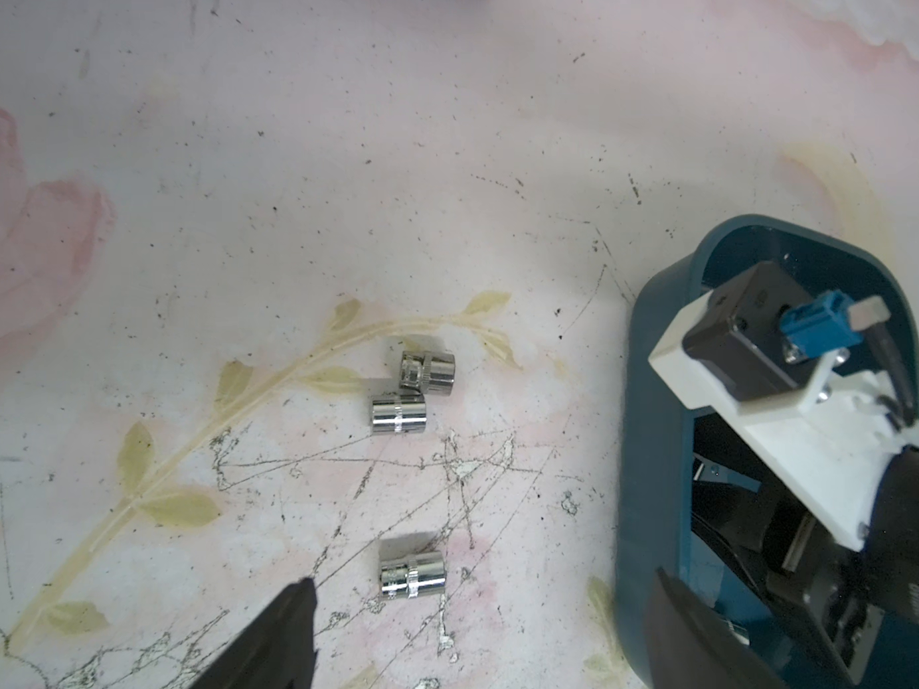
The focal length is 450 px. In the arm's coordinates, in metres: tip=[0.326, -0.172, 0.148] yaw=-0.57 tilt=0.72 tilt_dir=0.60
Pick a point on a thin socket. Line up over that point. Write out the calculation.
Thin socket: pixel (428, 369)
Going straight down, the gripper lands at: (397, 516)
Gap right in the image ≈ 0.011 m
Gap up in the image ≈ 0.065 m
Image right, in the arm's axes = (cos(yaw), sin(yaw)) = (cos(-0.57), sin(-0.57)) = (0.842, -0.540)
Image up, in the arm's axes = (-sin(yaw), cos(yaw)) = (0.540, 0.842)
Move = gap right * image right + gap up * image up = 0.011 * (0.842, -0.540) + 0.065 * (0.540, 0.842) = (0.044, 0.049) m
Target = tip + move = (0.326, -0.172) + (0.044, 0.049) = (0.370, -0.123) m
Length of the move = sqrt(0.044^2 + 0.049^2) = 0.066 m
Lined up before moving (within 0.02 m)? 0.066 >= 0.02, so no
